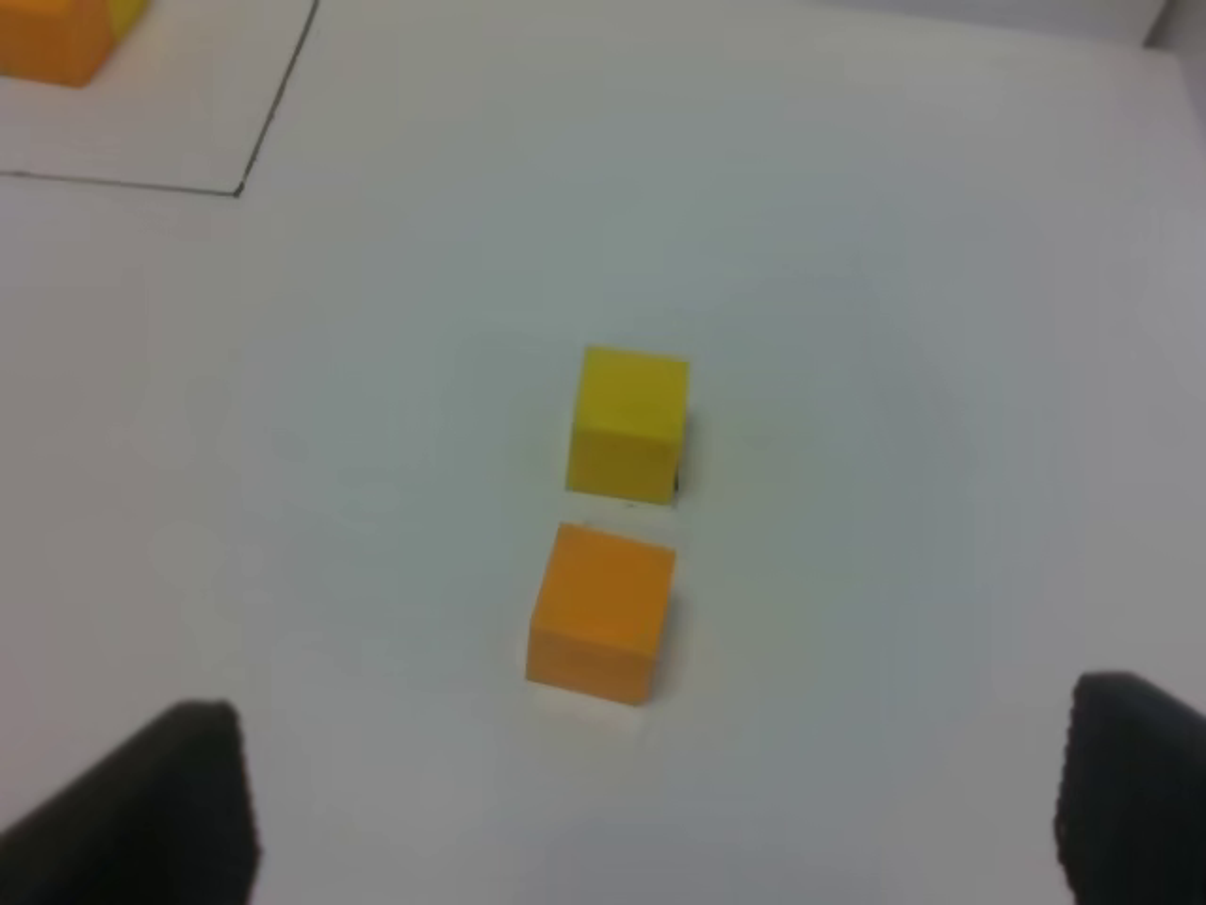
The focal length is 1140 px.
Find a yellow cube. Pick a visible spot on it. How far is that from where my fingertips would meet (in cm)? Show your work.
Where the fingertips would meet: pixel (630, 740), depth ~ 12.0 cm
Yellow cube: pixel (628, 419), depth ~ 41.1 cm
Ahead = object depth - fingertip depth = 41.1 - 12.0 = 29.1 cm
Right of the fingertips ~ 0.5 cm
Down from the fingertips ~ -4.2 cm
Straight-line distance = sqrt(ahead**2 + right**2 + down**2) = sqrt(29.1**2 + 0.5**2 + (-4.2)**2) = 29.4 cm
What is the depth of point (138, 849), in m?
0.10
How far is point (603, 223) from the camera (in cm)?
53.4
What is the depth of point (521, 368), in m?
0.47
